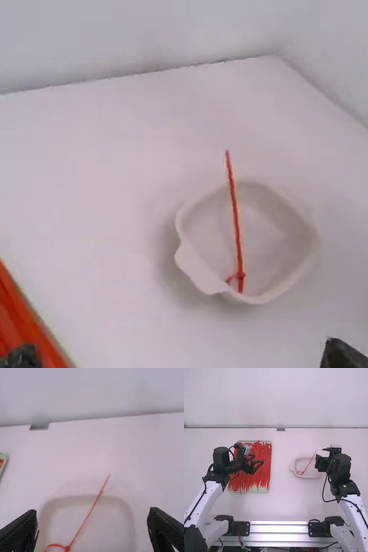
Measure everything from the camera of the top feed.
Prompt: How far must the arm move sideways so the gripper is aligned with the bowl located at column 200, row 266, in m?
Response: Right: 0.020 metres

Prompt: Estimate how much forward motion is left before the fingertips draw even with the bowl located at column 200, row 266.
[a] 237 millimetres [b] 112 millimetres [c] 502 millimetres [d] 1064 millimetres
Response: a

